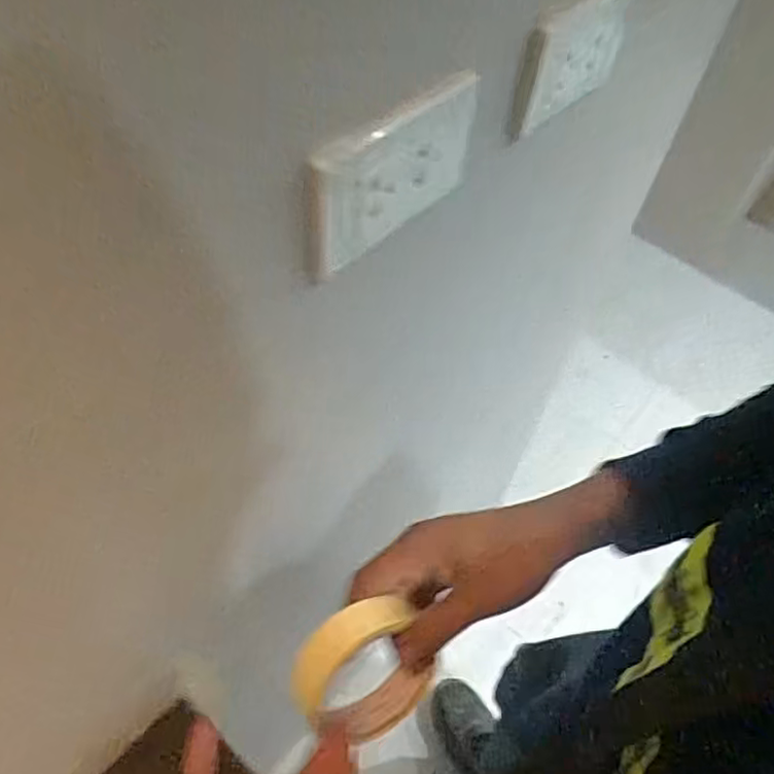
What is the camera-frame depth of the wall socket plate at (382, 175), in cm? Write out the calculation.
Opposite edges: (473, 71), (316, 281)
Physical span parallel to the image plane ≈ 13.8 cm
Span in pixels = sqrt((473 - 316)^2 + (281 - 71)^2) = 262 px
Focal length ≈ 650 px
Depth = focal length * physical span / span in pixels = 650 * 13.8 / 262 = 34.2 cm
